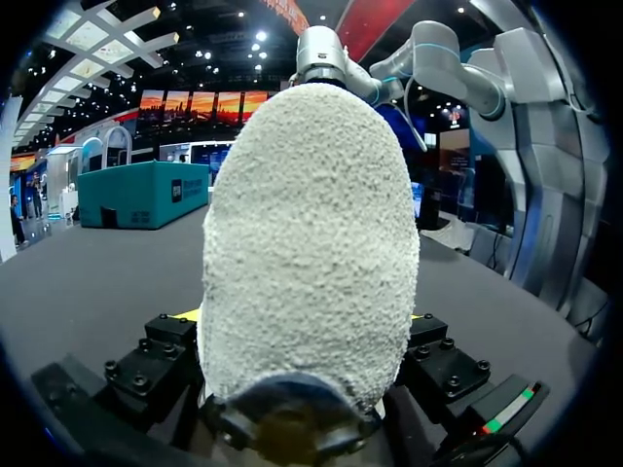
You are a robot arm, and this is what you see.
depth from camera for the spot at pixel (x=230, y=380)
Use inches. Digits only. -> 1.8
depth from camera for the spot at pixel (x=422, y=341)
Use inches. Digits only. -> 2.4
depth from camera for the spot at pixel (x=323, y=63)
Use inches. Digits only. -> 10.7
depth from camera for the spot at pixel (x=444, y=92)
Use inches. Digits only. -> 12.8
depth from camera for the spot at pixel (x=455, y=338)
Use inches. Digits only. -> 4.7
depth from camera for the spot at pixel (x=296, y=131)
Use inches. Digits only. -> 2.0
